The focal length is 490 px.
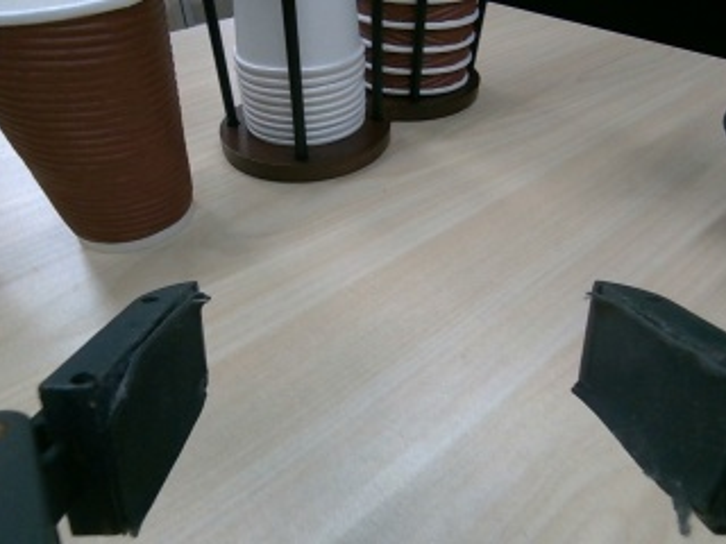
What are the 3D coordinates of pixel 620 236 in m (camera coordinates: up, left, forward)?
(0.017, -0.123, 0.237)

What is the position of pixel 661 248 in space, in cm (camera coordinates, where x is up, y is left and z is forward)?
(1.1, -13.9, 23.1)

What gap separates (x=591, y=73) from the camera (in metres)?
0.393

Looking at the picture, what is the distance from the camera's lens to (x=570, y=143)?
0.307 m

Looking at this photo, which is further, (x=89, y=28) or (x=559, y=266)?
(x=559, y=266)

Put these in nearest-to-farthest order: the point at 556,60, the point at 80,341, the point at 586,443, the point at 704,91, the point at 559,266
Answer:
the point at 586,443 → the point at 80,341 → the point at 559,266 → the point at 704,91 → the point at 556,60

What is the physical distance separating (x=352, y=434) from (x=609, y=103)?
0.314 meters

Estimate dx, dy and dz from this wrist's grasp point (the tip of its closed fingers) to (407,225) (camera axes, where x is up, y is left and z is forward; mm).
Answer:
(30, -14, 133)

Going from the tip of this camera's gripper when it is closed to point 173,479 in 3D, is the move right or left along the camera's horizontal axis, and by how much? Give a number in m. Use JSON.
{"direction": "left", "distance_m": 0.067}

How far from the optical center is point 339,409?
6.62 inches

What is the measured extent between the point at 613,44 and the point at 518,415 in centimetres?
41.9

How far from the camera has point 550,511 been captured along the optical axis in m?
0.142

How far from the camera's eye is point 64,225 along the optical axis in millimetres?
250

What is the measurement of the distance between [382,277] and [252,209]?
85mm

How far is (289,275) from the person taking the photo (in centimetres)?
21.9

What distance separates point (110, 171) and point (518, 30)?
42.4cm

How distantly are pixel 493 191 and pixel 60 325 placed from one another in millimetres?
217

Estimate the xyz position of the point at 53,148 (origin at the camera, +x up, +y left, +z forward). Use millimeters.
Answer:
(49, 122, 189)

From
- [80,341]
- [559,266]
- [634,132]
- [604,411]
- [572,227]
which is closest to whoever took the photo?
[604,411]

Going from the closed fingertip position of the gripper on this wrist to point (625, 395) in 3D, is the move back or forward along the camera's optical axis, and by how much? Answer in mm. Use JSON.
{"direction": "back", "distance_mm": 29}

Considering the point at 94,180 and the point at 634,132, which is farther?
the point at 634,132

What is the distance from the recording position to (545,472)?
0.495 feet

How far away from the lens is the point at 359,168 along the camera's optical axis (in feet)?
0.935

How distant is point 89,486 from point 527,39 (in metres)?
0.499

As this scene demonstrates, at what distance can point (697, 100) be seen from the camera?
0.355m

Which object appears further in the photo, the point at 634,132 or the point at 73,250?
the point at 634,132

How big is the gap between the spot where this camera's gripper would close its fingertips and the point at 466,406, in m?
0.074
